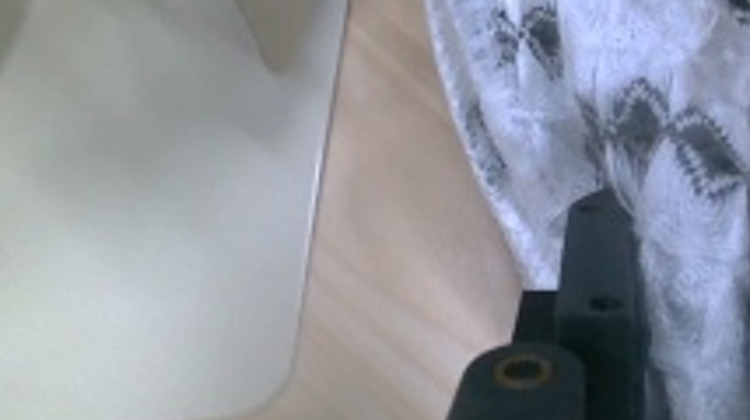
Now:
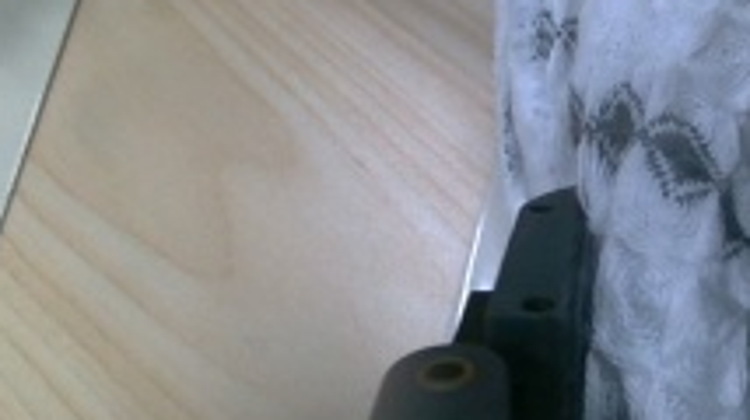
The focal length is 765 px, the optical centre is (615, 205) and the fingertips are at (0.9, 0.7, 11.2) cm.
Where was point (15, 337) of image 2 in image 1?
[331, 405]
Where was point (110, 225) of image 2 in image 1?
[393, 302]
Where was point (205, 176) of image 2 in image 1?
[465, 256]
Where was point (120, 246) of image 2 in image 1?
[404, 322]
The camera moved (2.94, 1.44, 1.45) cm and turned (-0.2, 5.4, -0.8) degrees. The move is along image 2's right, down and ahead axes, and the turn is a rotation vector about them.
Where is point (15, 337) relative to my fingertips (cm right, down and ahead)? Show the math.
Same point in image 1: (331, 405)
Lens distortion: small
With the camera's turn undone = (331, 405) rotated by (0.2, -5.4, 0.8) degrees = (243, 406)
Disparity in x = 243 − 15 = 228 px
Pixels from centre = 243 − 615 = -372 px
Depth = (focal length × move right − pixels from centre × move ahead) / disparity = (765 × 2.94 − (-372) × 1.45) / 228 = (2249.1 − (-539.4)) / 228 = 2788.5 / 228 = 12.2 cm
Right of the camera = (x − centre x) × depth / focal length = (15 − 615) × 12.2 / 765 = -9.6 cm
Down from the camera = (y − centre y) × depth / focal length = (337 − 205) × 12.2 / 765 = 2.1 cm
From the fingertips = (right, down, depth) − fingertips = (-9.6, 2.1, 12.2) − (0.9, 0.7, 11.2) = (-10.5, 1.4, 1.0) cm
Between the fingers? no
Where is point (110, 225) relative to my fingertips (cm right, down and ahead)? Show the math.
Same point in image 1: (393, 302)
Lens distortion: small
With the camera's turn undone = (393, 302) rotated by (0.2, -5.4, 0.8) degrees = (311, 299)
Disparity in x = 311 − 110 = 201 px
Pixels from centre = 311 − 615 = -304 px
Depth = (focal length × move right − pixels from centre × move ahead) / disparity = (765 × 2.94 − (-304) × 1.45) / 201 = (2249.1 − (-440.8)) / 201 = 2689.9 / 201 = 13.4 cm
Right of the camera = (x − centre x) × depth / focal length = (110 − 615) × 13.4 / 765 = -8.8 cm
Down from the camera = (y − centre y) × depth / focal length = (225 − 205) × 13.4 / 765 = 0.4 cm
From the fingertips = (right, down, depth) − fingertips = (-8.8, 0.4, 13.4) − (0.9, 0.7, 11.2) = (-9.7, -0.3, 2.2) cm
Between the fingers? no
